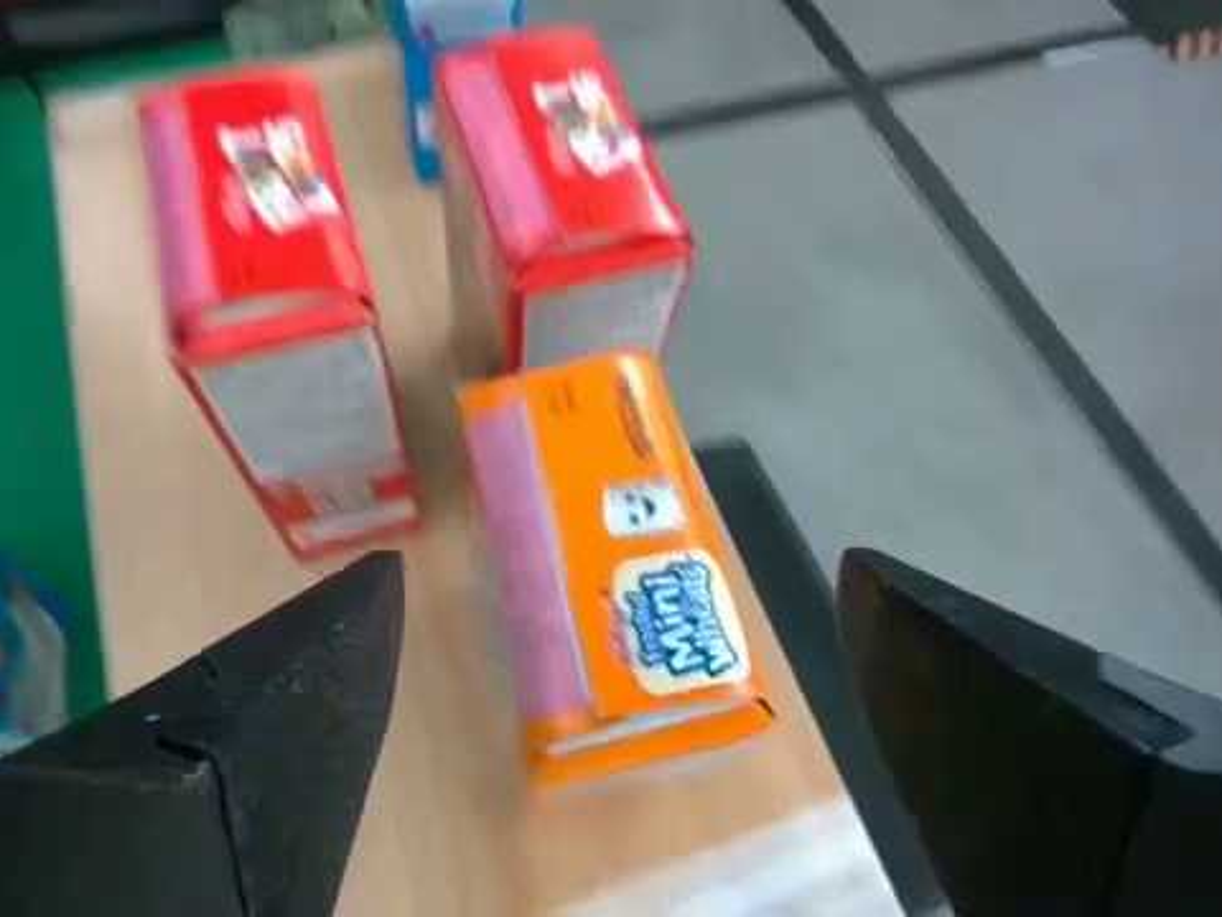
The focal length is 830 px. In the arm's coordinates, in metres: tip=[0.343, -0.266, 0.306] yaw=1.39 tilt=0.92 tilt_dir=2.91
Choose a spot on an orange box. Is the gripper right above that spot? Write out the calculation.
Orange box: pixel (614, 574)
Going straight down, the gripper lands at: (617, 650)
Error right in the image ≈ 0.000 m
Error up in the image ≈ 0.012 m
Image right, in the arm's axes = (cos(yaw), sin(yaw)) = (cos(1.39), sin(1.39)) = (0.180, 0.984)
Image up, in the arm's axes = (-sin(yaw), cos(yaw)) = (-0.984, 0.180)
Move = error right * image right + error up * image up = 0.000 * (0.180, 0.984) + 0.012 * (-0.984, 0.180) = (-0.012, 0.002) m
Goal = tip + move = (0.343, -0.266) + (-0.012, 0.002) = (0.331, -0.264) m
Length of the move = sqrt((-0.012)^2 + 0.002^2) = 0.012 m
Lined up (within 0.02 m)? 0.012 < 0.02, so yes
